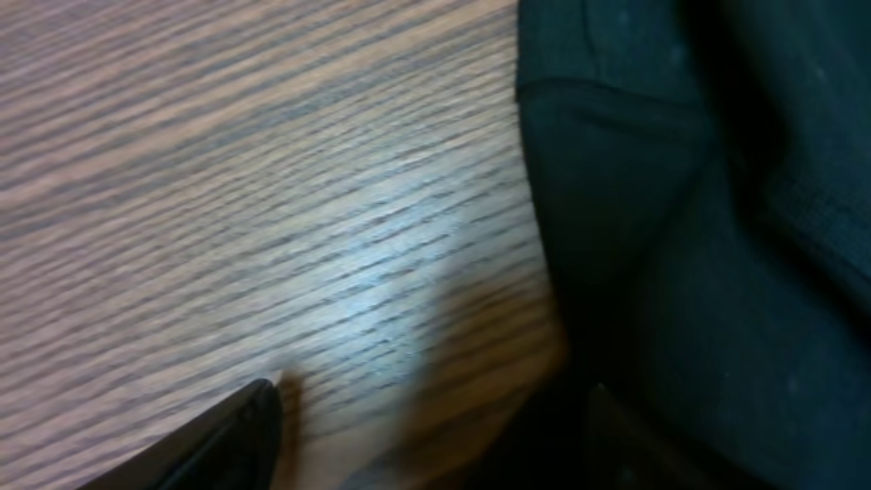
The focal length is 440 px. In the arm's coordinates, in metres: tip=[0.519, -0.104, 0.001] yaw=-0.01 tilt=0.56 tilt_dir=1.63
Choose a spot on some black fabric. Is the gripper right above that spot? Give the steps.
Black fabric: at (694, 101)
Going straight down, the gripper lands at: (431, 398)
Gap right in the image ≈ 0.059 m
Gap up in the image ≈ 0.067 m
Image right, in the arm's axes = (cos(yaw), sin(yaw)) = (cos(-0.01), sin(-0.01)) = (1.000, -0.010)
Image up, in the arm's axes = (-sin(yaw), cos(yaw)) = (0.010, 1.000)
Move = gap right × image right + gap up × image up = 0.059 × (1.000, -0.010) + 0.067 × (0.010, 1.000) = (0.060, 0.066) m
New position = tip + move = (0.519, -0.104) + (0.060, 0.066) = (0.579, -0.038) m
Distance to move = √(0.060² + 0.066²) = 0.089 m
Lined up (within 0.02 m)? 0.089 ≥ 0.02, so no
